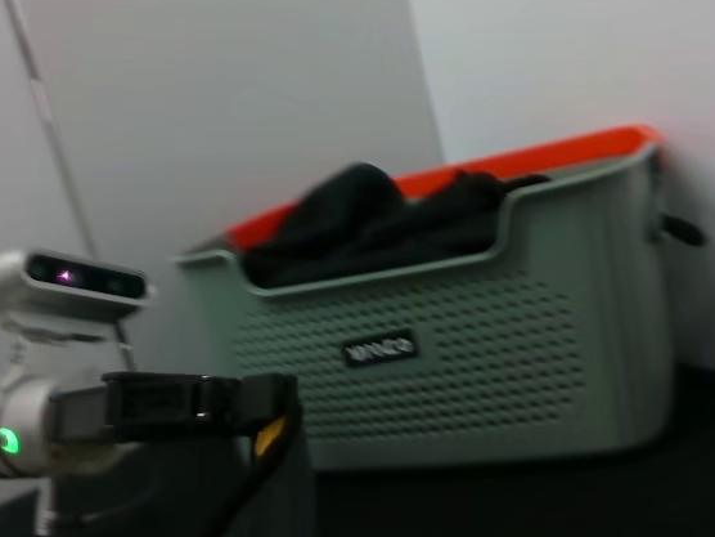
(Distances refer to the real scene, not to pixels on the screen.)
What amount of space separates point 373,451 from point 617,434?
0.162 m

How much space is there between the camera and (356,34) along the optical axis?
82.9 centimetres

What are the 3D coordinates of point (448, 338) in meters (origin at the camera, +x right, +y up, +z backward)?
(0.058, -0.044, -0.497)

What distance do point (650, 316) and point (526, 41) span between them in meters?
0.332

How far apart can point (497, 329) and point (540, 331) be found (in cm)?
2.6

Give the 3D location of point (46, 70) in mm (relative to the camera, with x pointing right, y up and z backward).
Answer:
(-283, 180, -710)

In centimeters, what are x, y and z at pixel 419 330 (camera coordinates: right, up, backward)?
(4.0, -4.0, -50.0)

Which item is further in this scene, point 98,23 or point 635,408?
point 98,23

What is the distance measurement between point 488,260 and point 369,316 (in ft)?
0.289

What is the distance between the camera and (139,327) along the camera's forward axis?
0.764m

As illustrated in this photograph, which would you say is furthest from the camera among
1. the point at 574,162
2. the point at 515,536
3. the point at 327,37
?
the point at 327,37

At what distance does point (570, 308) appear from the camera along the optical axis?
18.60 inches

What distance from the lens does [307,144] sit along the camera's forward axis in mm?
816

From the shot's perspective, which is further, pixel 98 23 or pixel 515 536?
pixel 98 23

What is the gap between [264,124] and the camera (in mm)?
795

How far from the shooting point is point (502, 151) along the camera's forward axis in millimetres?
786

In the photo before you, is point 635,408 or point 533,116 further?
point 533,116

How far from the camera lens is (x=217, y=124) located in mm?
776

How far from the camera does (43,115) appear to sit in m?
0.713

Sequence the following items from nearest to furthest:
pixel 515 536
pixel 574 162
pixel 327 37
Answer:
pixel 515 536 → pixel 574 162 → pixel 327 37

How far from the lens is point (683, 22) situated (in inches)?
22.17

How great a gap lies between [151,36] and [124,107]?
0.073m

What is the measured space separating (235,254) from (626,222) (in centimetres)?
26.8
